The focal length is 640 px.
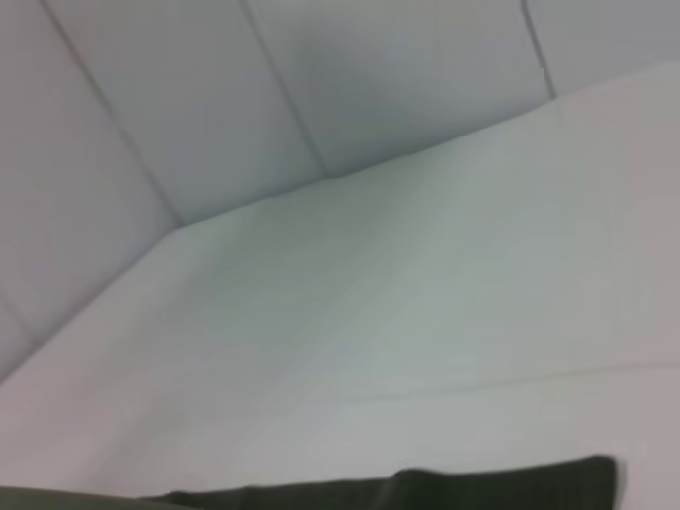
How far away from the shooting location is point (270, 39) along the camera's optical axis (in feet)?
3.31

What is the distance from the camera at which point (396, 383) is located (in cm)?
50.6

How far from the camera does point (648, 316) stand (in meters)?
0.44

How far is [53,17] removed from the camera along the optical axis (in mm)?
1103

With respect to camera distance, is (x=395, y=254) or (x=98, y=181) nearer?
(x=395, y=254)

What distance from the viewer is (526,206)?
2.207ft

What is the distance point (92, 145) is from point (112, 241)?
0.18m

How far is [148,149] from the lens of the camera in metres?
1.22

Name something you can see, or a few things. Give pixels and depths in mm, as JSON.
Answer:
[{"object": "shirt", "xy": [479, 483], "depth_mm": 377}]

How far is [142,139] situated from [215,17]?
305 mm

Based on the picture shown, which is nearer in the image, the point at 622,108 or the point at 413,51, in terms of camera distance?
the point at 622,108

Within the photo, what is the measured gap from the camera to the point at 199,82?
1.09 metres

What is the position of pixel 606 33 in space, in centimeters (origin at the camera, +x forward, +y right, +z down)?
(86.4, 34.6, -29.8)

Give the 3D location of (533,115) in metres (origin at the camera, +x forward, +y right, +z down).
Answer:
(0.911, 0.264, -0.200)

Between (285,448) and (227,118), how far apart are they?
745mm

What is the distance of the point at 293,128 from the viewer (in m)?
1.08

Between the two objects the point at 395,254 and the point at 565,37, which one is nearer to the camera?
the point at 395,254

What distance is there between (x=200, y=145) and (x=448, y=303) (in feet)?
2.42
